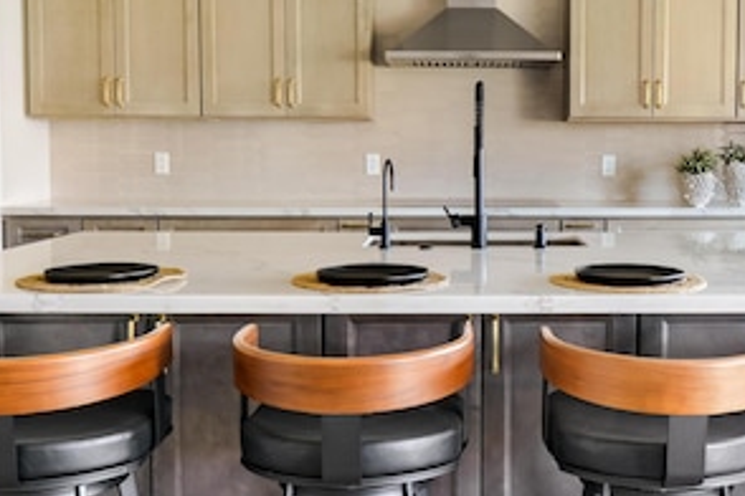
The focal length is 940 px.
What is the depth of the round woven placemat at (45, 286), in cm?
212.1
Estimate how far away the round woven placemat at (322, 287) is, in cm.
215.0
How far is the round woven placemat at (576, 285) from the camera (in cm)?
214.5
